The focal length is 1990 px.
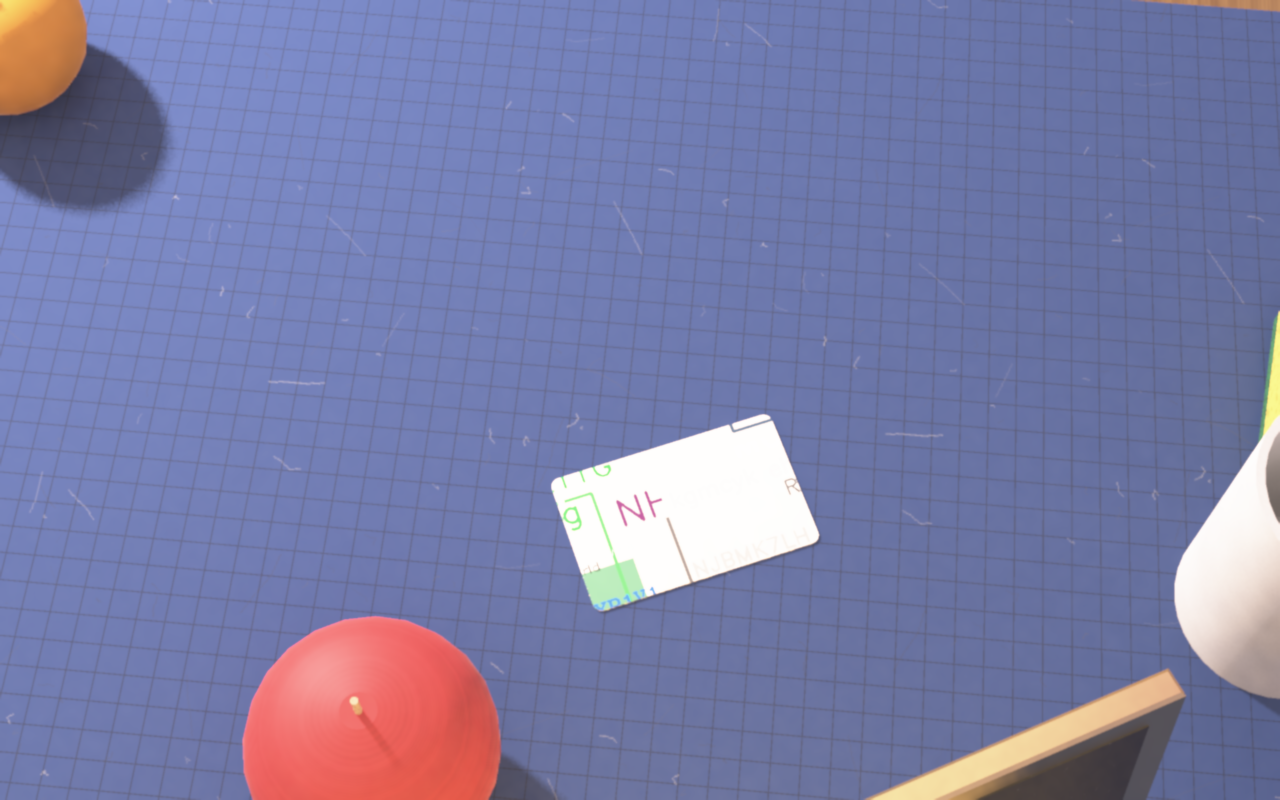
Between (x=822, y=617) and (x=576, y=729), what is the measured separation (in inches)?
3.79

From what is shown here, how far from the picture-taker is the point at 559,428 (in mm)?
742

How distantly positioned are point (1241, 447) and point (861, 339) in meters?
0.146

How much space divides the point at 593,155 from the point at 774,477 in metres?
0.156

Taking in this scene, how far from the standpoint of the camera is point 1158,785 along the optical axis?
683 millimetres

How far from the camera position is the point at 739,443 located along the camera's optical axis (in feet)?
2.422

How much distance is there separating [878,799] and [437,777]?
0.638ft

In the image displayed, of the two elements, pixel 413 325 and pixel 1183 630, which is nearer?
pixel 1183 630

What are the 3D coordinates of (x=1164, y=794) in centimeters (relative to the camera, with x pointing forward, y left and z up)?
(68.2, -18.0, -13.5)

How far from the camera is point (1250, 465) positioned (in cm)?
63.2

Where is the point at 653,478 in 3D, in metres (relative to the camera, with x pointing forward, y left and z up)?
(0.732, -0.005, -0.029)

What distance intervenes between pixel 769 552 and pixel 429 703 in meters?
0.155

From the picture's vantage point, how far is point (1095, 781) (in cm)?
49.7

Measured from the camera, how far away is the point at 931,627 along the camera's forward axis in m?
0.708

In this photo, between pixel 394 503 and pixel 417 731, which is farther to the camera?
pixel 394 503

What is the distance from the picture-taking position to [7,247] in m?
0.775

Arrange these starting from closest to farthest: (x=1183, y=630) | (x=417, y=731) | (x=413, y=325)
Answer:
1. (x=417, y=731)
2. (x=1183, y=630)
3. (x=413, y=325)

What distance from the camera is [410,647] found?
2.073ft

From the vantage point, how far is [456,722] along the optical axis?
2.046 ft

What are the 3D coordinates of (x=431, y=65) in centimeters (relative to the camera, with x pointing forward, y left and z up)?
(81.3, 8.5, 13.7)

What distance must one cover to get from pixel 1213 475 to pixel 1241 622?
8.6cm

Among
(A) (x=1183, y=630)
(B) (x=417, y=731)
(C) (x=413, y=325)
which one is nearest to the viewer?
(B) (x=417, y=731)

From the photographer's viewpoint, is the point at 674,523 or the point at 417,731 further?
the point at 674,523
